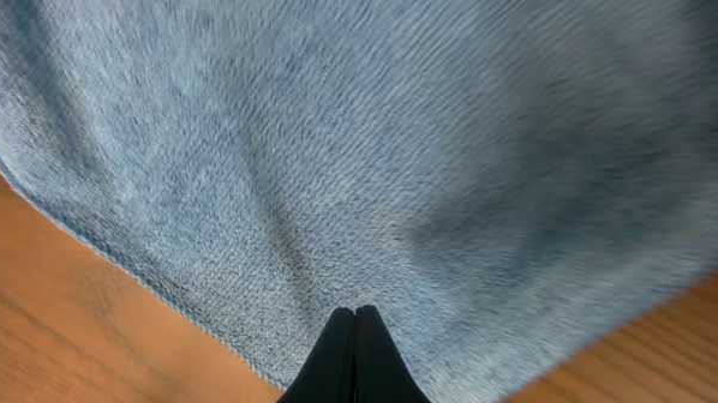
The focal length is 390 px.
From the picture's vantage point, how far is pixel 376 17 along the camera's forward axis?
0.338ft

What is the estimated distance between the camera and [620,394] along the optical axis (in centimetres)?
12.8

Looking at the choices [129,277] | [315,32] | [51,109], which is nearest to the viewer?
[315,32]

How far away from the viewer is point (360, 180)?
0.119 metres

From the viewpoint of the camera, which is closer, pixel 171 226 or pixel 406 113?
pixel 406 113

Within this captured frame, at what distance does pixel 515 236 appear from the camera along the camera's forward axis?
117 mm

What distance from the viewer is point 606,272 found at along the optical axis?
116 mm

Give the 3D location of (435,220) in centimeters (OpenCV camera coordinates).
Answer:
(2.3, 0.6, 11.9)

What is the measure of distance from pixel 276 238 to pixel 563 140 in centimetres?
9.1

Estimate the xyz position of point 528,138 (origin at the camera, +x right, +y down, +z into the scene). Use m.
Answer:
(0.047, -0.017, 0.108)

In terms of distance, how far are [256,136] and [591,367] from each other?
13.0cm

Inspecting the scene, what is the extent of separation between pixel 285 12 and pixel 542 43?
68 mm

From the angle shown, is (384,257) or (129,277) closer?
(384,257)

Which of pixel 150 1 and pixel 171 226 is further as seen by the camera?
pixel 171 226

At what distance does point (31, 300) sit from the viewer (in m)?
0.161

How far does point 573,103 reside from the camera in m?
0.103

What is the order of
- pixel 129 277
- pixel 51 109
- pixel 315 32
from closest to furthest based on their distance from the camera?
pixel 315 32, pixel 51 109, pixel 129 277

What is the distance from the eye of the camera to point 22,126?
13.0cm

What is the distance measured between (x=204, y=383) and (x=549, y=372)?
13.1 cm

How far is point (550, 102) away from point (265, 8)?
0.081m

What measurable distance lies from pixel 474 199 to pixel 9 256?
0.183m

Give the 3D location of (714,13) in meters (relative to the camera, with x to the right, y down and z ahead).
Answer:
(0.083, -0.044, 0.091)

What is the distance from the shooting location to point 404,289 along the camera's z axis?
0.420ft
